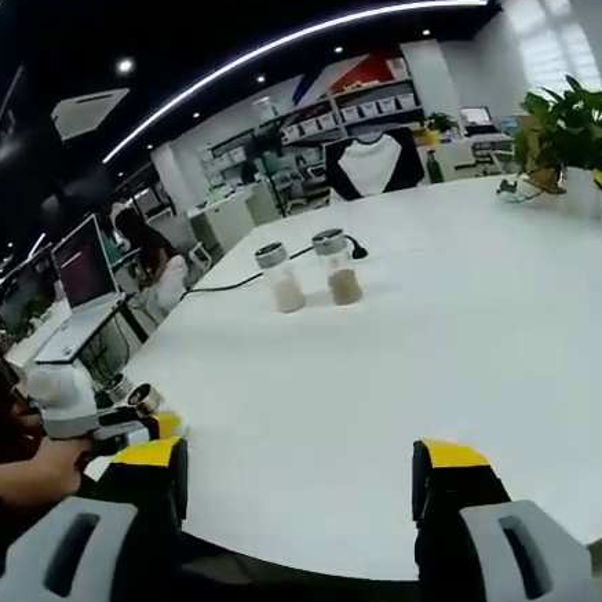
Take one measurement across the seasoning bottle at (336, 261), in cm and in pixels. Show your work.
Actual span ~ 13.8 cm
Edge pixels: (325, 230), (351, 301)
Span in the image = sqrt((351 - 325)**2 + (301 - 230)**2) = 76 px
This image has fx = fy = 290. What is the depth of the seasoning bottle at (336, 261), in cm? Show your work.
Distance = focal length * actual span / span in the image = 290 * 13.8 / 76 = 52.7 cm
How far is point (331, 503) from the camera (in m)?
0.227
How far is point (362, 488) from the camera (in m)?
0.230
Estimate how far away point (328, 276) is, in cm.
51.7
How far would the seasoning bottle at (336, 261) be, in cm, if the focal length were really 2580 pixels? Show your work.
Distance = focal length * actual span / span in the image = 2580 * 13.8 / 76 = 468.5 cm
